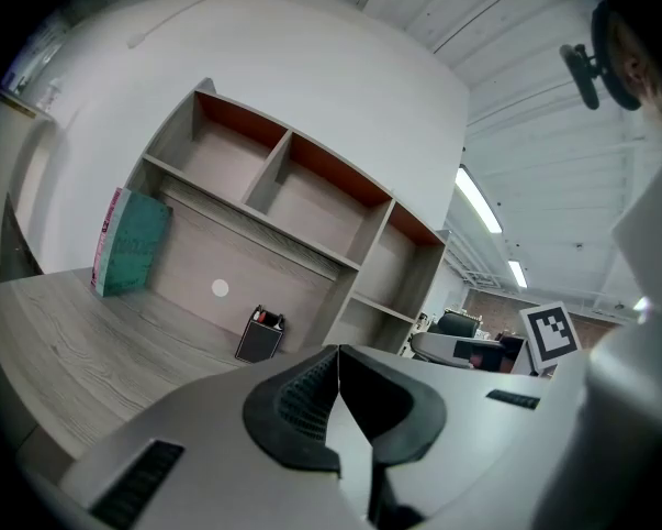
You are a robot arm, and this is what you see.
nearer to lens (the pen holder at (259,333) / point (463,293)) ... the pen holder at (259,333)
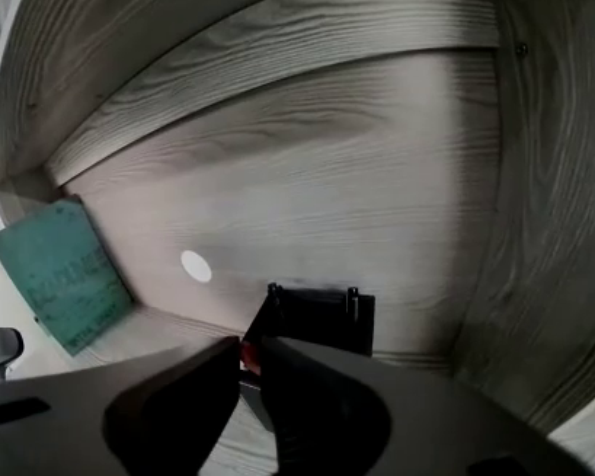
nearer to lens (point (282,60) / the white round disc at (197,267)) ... point (282,60)
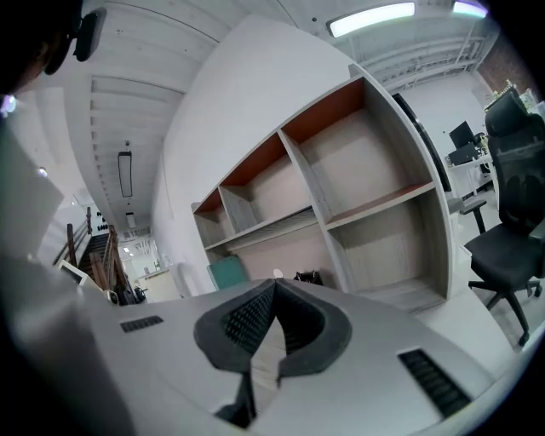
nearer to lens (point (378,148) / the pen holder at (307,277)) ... point (378,148)
